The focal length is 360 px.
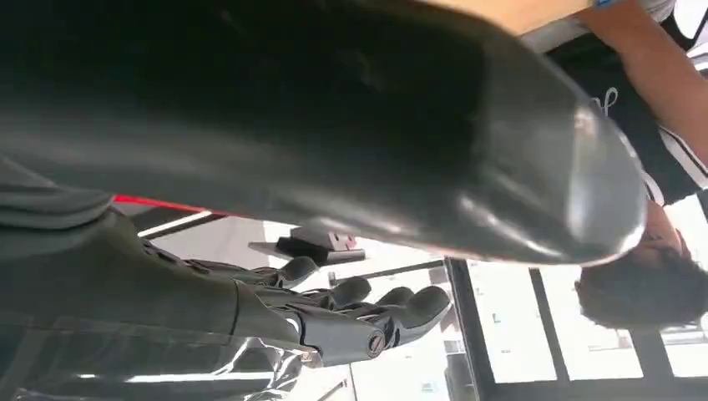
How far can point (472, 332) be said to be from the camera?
3.256 metres

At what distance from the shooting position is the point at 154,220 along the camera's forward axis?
138.45 inches

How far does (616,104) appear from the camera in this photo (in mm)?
805

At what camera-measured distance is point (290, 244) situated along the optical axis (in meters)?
1.279

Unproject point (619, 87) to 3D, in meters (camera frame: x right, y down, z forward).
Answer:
(0.595, -0.260, 0.802)

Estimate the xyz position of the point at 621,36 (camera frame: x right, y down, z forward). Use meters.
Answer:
(0.580, -0.363, 0.777)

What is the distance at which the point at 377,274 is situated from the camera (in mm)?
3702

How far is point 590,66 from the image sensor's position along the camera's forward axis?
2.724ft

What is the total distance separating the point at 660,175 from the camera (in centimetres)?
76.2

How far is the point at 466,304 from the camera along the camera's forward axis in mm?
3303

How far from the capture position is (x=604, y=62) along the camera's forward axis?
0.818 m
